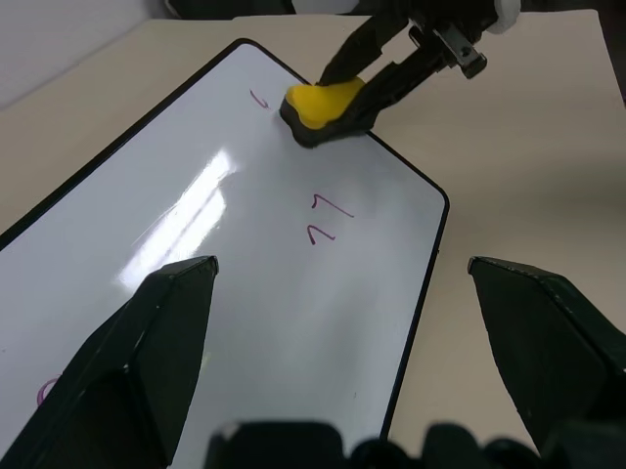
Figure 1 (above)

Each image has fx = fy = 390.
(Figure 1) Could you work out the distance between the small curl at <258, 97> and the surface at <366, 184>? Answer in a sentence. The distance of the small curl at <258, 97> from the surface at <366, 184> is about 9.3 cm.
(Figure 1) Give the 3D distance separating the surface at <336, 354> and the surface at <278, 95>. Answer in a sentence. From the surface at <336, 354> to the surface at <278, 95> it is 17.5 cm.
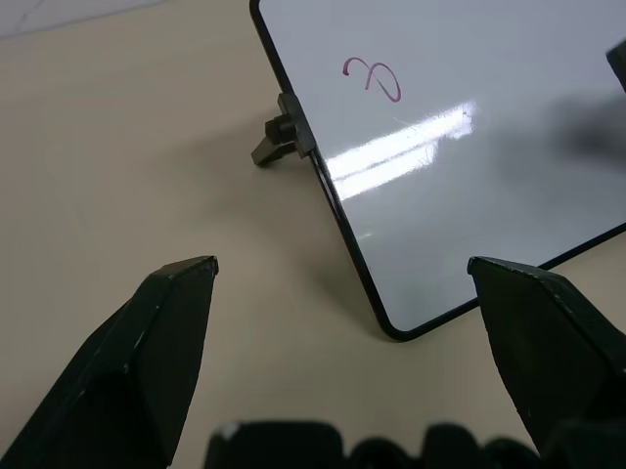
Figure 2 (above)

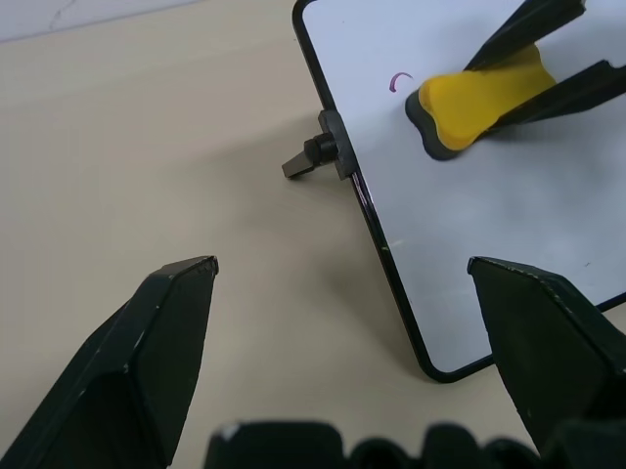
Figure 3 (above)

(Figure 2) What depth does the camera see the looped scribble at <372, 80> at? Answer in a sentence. The looped scribble at <372, 80> sits 20.3 cm from the camera.
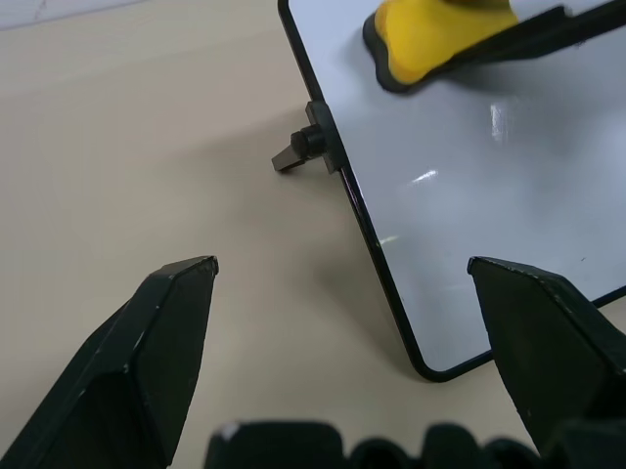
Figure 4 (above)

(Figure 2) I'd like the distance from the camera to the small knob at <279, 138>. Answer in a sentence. The photo places the small knob at <279, 138> at a depth of 19.2 cm.
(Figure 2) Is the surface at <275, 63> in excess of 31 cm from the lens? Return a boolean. false
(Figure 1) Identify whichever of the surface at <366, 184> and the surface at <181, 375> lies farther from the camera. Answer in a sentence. From the camera's viewpoint, the farther of the surface at <366, 184> and the surface at <181, 375> is the surface at <366, 184>.
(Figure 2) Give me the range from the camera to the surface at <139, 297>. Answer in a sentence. The camera sees the surface at <139, 297> at a depth of 7.0 cm.
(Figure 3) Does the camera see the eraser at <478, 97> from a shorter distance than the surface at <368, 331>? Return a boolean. true
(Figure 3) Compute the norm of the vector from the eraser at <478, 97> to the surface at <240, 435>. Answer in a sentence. The segment joining the eraser at <478, 97> and the surface at <240, 435> has a length of 17.2 cm.
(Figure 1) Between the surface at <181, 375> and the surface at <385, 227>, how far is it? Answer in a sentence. Measured point to point, the surface at <385, 227> and the surface at <181, 375> are 20.0 cm apart.
